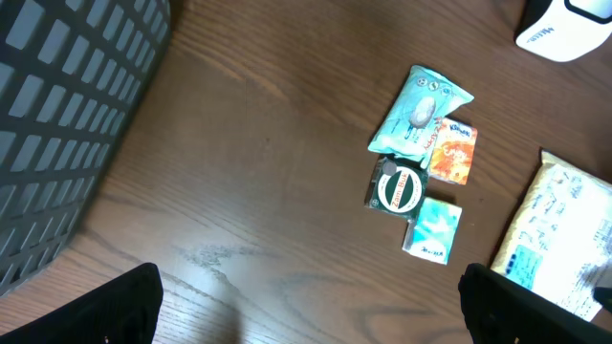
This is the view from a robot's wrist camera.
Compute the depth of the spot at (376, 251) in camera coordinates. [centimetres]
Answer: It's 40.1 centimetres away.
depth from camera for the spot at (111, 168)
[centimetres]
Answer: Roughly 36.2 centimetres.
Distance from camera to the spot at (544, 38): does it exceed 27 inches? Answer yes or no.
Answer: No
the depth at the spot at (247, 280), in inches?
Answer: Approximately 15.0 inches.
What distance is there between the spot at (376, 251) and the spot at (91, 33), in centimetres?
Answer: Best guess: 36.2 centimetres.
